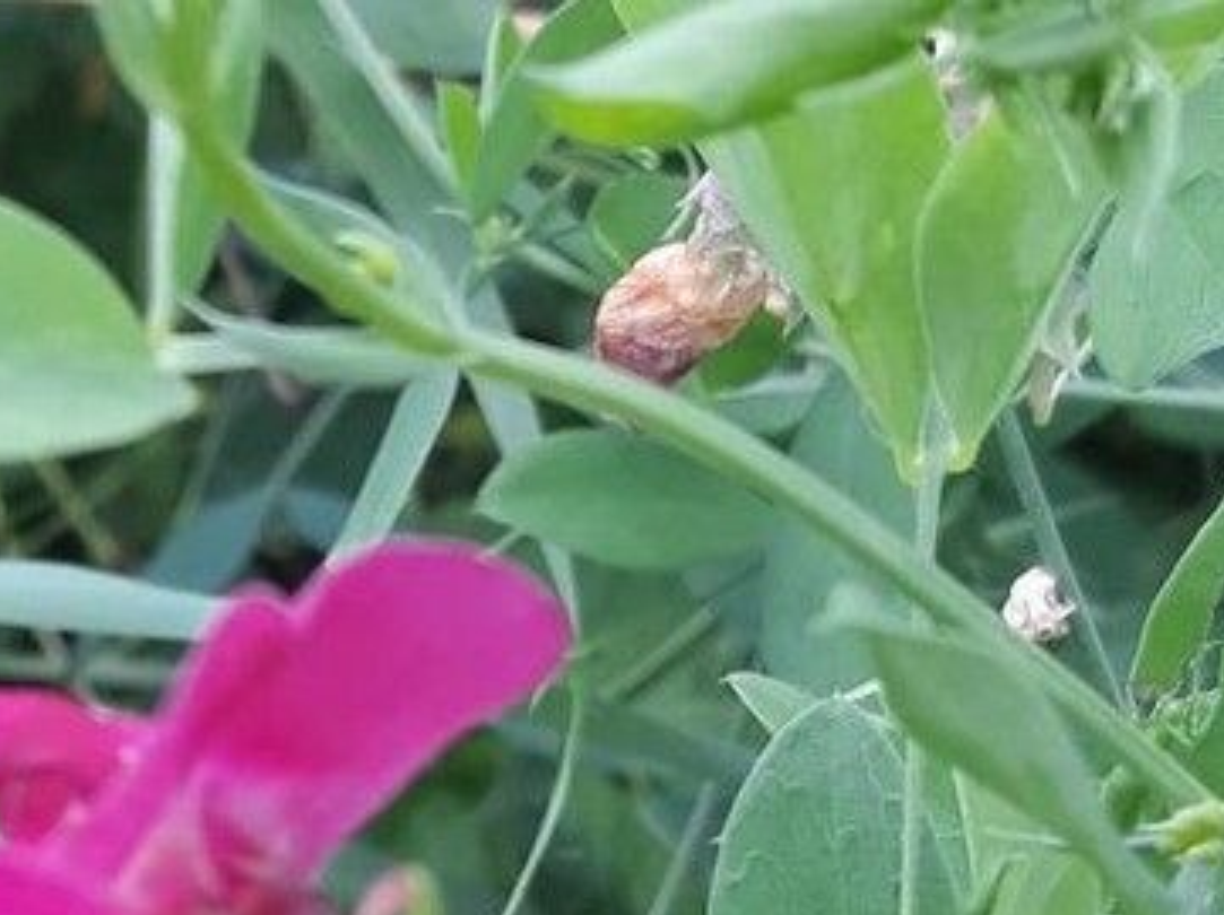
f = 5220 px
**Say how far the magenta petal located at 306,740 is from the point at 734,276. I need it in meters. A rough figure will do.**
0.11 m

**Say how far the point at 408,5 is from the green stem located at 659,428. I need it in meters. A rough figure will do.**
0.18 m

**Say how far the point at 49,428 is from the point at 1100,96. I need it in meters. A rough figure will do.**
0.05 m

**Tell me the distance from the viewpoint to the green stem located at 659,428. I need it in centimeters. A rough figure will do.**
22 cm

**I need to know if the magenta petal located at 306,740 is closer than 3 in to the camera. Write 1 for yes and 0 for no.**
0

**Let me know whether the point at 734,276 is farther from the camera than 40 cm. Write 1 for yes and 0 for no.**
0

